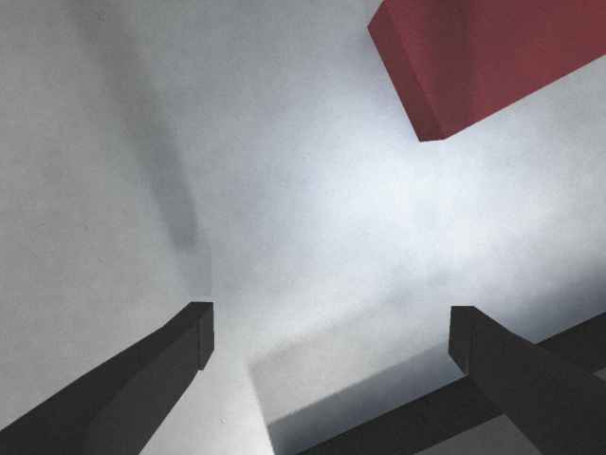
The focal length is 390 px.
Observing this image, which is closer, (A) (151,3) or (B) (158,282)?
(A) (151,3)

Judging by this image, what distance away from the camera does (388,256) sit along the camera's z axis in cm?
17.8

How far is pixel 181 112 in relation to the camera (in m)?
0.163

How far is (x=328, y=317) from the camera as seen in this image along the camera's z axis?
0.598ft

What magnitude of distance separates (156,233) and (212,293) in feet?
0.120

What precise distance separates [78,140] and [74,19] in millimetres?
47

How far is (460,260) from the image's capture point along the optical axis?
17.9 cm

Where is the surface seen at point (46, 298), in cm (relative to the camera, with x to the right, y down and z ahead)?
(-11.5, 3.2, 17.6)

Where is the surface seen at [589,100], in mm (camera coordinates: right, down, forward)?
(122, -54, 168)

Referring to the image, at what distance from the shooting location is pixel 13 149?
0.538 ft

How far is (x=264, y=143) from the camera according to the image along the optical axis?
167mm

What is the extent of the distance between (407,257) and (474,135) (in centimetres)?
6.0

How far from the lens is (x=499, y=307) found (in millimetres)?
184

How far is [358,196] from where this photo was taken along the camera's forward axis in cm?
17.2

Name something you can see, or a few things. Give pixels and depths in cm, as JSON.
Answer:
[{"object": "block", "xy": [481, 53], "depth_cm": 13.6}]

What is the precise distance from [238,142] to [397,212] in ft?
0.248

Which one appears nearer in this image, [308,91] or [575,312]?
[308,91]
